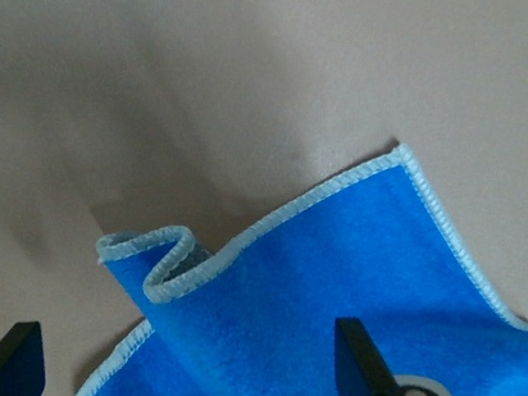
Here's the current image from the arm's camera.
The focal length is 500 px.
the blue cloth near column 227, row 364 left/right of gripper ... right
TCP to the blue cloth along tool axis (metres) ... 0.006
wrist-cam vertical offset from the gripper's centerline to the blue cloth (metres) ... down by 0.017
